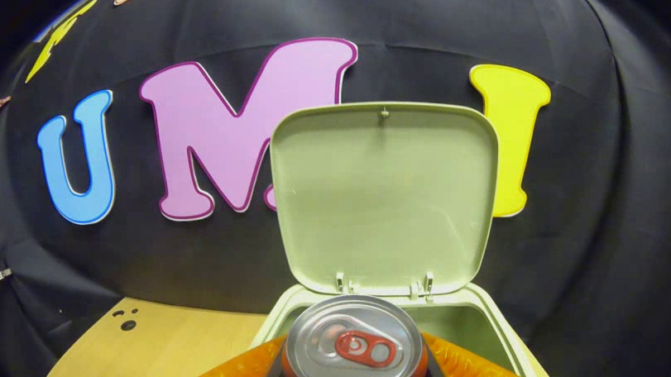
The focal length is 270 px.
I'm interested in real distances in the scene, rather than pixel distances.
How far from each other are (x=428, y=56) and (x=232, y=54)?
27.7cm

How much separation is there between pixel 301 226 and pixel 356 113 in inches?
4.54

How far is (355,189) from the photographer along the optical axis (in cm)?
21.4

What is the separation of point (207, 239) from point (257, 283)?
0.139 meters

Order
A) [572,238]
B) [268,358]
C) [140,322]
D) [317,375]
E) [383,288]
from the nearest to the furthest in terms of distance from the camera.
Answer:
[317,375] → [268,358] → [383,288] → [572,238] → [140,322]

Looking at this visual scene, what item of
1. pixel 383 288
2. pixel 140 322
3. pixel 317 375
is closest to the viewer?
pixel 317 375

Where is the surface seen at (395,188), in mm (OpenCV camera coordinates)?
(48, 0, 208)

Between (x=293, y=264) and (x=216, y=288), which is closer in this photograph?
(x=293, y=264)

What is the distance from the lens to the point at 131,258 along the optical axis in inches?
18.02

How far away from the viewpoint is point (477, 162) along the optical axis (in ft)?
0.626

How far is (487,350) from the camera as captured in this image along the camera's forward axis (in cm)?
14.8

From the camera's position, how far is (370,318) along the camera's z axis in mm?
91

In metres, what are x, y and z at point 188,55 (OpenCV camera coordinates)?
(-0.228, -0.244, 0.315)

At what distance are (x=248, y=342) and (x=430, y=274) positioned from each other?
46.3 centimetres

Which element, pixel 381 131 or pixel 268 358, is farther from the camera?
pixel 381 131

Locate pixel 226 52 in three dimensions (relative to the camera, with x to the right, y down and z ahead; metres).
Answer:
(-0.161, -0.234, 0.319)

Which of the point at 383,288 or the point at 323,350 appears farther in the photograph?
the point at 383,288

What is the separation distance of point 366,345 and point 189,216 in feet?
1.377

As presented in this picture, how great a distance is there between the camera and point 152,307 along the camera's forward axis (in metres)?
0.573

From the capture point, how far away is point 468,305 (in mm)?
198

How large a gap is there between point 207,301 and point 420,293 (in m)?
0.519

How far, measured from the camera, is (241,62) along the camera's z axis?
0.326m

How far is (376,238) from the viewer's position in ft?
0.725
